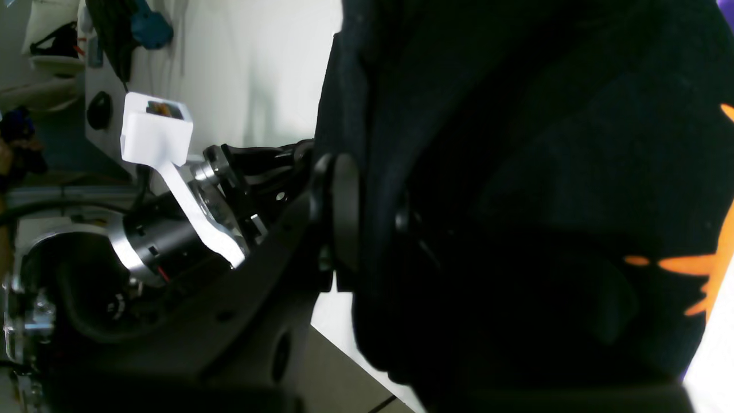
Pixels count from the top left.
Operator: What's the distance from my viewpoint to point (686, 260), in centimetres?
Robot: 13.1 cm
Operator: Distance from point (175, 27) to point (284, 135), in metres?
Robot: 0.314 m
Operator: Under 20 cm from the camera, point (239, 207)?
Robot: No
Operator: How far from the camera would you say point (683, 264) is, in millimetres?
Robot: 132 mm
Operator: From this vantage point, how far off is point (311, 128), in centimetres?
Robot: 31.1 cm
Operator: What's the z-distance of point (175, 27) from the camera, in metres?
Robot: 0.475 m
